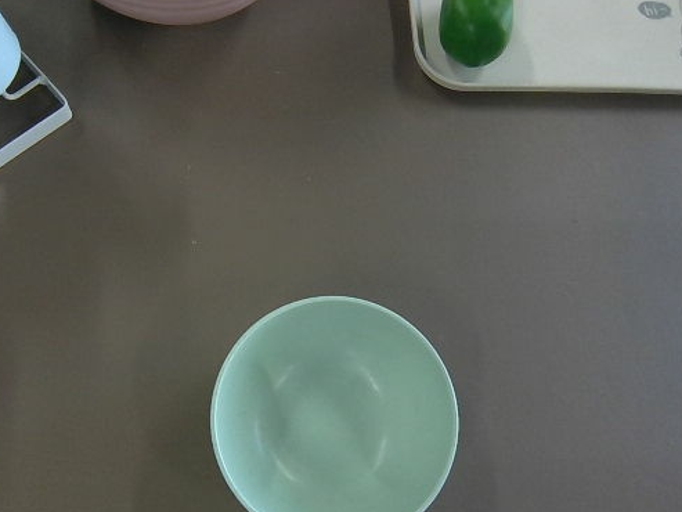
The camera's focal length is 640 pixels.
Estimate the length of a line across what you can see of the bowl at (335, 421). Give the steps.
Actual span ≈ 13.5 cm
Edges: (210, 422), (458, 422)
Span in the image = 458 - 210 = 248 px
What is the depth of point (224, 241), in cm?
41.8
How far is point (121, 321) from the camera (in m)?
0.397
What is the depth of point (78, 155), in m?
0.417
